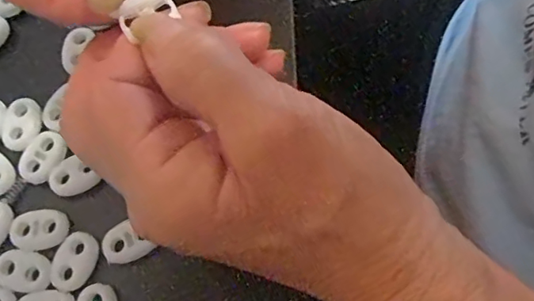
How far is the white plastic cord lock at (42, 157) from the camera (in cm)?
22.1
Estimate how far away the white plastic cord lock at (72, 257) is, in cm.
20.6
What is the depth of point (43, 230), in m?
0.209
